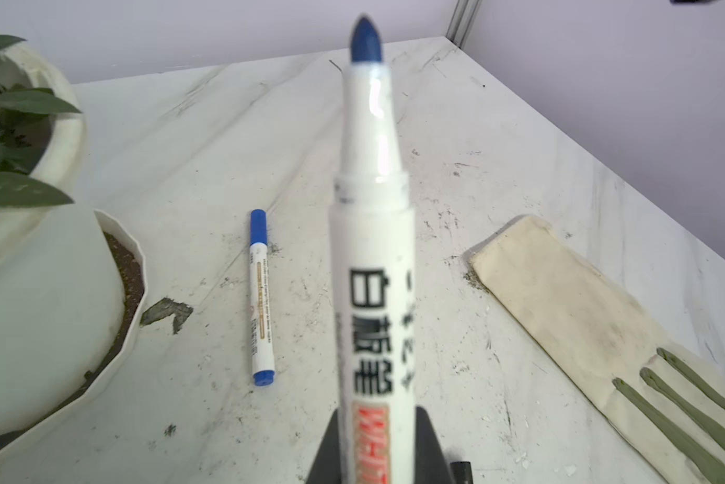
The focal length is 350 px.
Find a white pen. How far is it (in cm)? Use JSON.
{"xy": [373, 268], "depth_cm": 5.0}
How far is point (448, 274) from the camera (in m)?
0.332
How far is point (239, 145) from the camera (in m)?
0.363
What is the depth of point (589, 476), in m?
0.254
